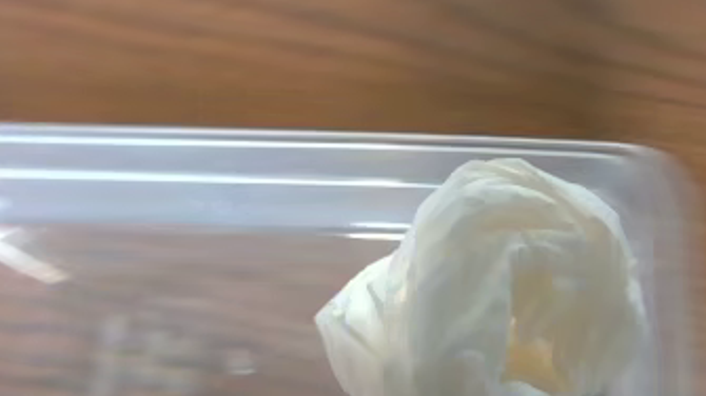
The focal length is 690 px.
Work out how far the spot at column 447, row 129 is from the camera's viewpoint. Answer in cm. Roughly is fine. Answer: 31
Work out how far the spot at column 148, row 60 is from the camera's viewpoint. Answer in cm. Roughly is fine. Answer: 35
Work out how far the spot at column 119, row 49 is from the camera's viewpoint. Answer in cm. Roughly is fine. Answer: 35
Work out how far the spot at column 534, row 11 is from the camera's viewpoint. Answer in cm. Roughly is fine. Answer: 32
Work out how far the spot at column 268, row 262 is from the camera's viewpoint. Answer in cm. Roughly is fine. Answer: 31
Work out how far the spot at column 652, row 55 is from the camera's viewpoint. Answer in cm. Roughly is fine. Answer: 31
